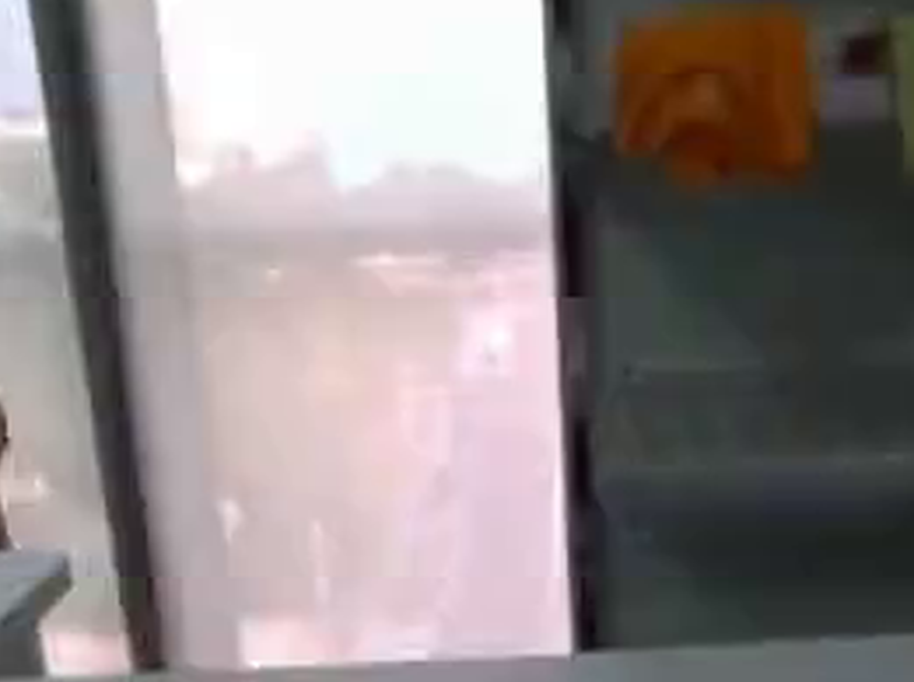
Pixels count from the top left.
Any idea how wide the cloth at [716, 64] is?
0.179 meters
